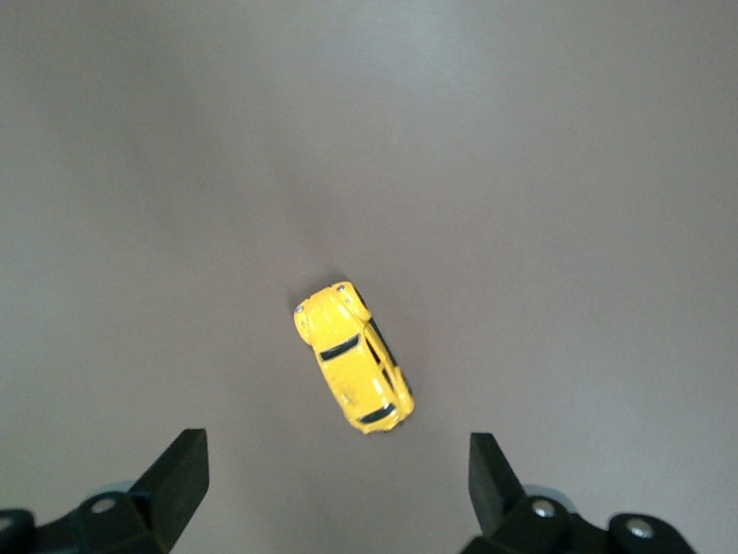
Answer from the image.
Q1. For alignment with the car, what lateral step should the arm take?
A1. 0.2 cm to the right

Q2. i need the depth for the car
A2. approx. 27.4 cm

